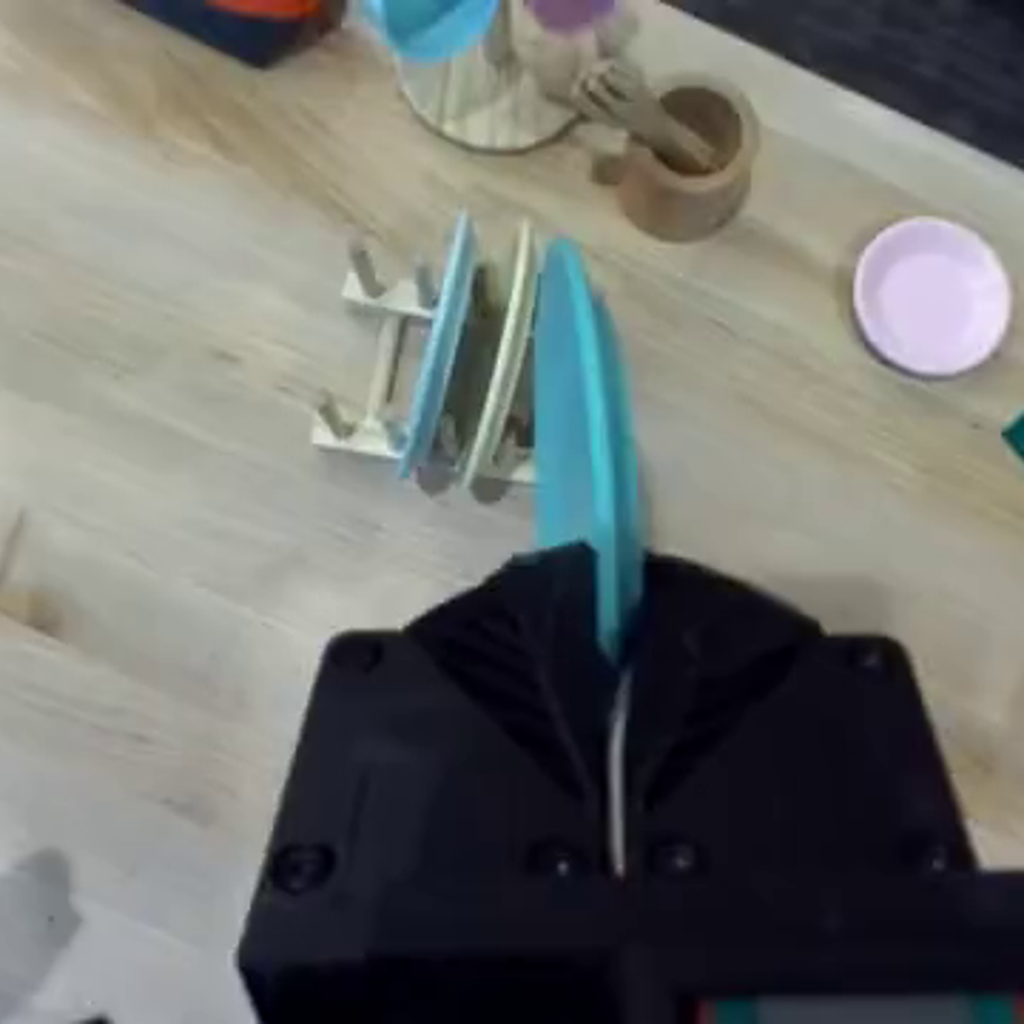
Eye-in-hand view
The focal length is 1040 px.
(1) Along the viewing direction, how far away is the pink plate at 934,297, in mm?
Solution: 512mm.
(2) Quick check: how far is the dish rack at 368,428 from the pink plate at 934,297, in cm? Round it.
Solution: 28cm.
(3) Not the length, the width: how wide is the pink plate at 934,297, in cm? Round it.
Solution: 8cm.
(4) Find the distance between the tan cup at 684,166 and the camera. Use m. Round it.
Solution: 0.48m.
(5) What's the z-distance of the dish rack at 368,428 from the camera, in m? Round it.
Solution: 0.47m.
